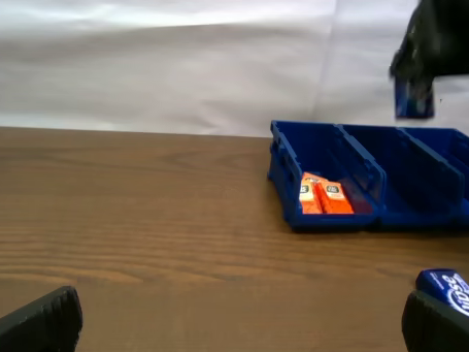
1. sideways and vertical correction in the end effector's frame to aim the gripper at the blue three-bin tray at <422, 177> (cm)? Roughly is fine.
The gripper should go 22 centimeters right and 11 centimeters down.
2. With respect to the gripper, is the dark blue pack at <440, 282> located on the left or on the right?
Right, I think.
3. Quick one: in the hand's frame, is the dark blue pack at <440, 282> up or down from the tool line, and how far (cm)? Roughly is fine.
The TCP, moving up or down in the gripper's own frame to center on the dark blue pack at <440, 282>, needs to go 14 centimeters down.
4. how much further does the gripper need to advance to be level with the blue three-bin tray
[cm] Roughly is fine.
That'd be 34 centimeters.
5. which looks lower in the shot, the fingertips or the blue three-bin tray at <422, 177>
In the shot, the fingertips appear lower than the blue three-bin tray at <422, 177>.
